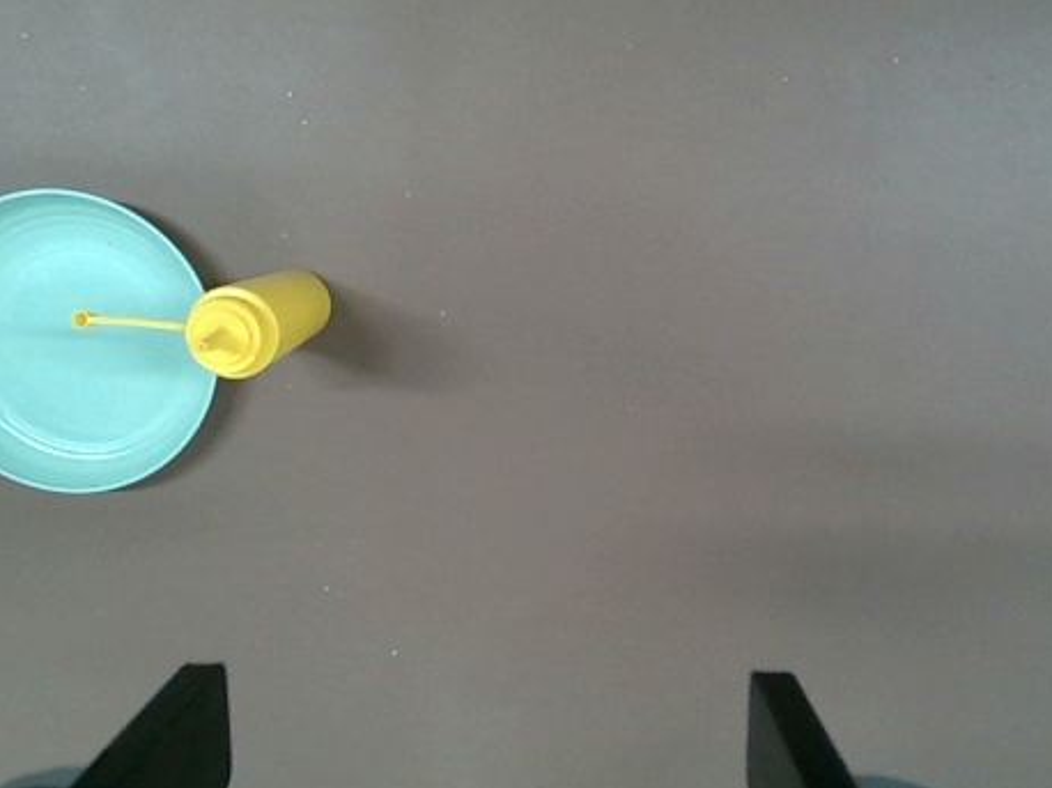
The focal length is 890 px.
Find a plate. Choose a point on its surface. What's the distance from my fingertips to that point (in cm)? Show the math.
Where the fingertips would meet: pixel (496, 690), depth ≈ 16.4 cm
Plate: pixel (60, 407), depth ≈ 59.5 cm
Ahead = object depth - fingertip depth = 59.5 - 16.4 = 43.1 cm
Right of the fingertips ≈ -32.2 cm
Down from the fingertips ≈ -3.2 cm
Distance = sqrt(ahead^2 + right^2 + down^2) = sqrt(43.1^2 + (-32.2)^2 + (-3.2)^2) = 53.9 cm
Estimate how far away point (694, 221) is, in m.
0.589
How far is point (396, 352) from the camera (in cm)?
60.0
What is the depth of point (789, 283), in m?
0.597
